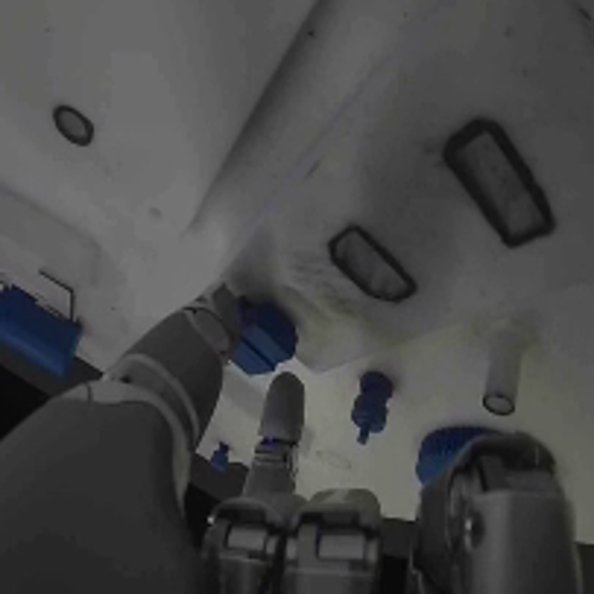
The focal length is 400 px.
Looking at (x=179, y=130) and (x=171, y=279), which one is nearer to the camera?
(x=179, y=130)

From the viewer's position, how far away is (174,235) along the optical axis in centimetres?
12.5

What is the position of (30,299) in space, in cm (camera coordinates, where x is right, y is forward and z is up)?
(-16.5, 21.5, 0.8)

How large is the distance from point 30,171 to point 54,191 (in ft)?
0.038

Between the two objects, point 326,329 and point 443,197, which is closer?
point 443,197

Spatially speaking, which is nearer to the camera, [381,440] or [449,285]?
[449,285]

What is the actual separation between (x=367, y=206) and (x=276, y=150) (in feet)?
0.083

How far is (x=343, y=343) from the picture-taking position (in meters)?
0.137

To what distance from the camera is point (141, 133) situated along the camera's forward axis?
0.096 metres

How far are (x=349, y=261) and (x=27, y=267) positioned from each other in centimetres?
13.5

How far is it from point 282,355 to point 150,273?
0.069m

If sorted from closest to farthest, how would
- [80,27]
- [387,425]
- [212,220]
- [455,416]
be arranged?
[80,27] < [212,220] < [455,416] < [387,425]

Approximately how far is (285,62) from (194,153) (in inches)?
1.14

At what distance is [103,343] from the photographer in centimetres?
24.9

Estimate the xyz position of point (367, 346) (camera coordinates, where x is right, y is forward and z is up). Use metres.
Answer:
(0.023, 0.132, -0.012)

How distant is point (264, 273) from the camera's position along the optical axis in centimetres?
12.4

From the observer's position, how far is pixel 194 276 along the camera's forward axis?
0.155 m

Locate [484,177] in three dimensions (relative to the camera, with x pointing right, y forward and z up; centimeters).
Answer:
(3.6, 7.6, 2.0)

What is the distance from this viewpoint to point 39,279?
0.499 feet

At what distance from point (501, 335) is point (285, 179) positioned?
7.0 cm

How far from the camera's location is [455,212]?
0.085 metres

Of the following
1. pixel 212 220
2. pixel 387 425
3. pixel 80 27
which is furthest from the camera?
pixel 387 425

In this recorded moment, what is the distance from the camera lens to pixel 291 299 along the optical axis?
130mm
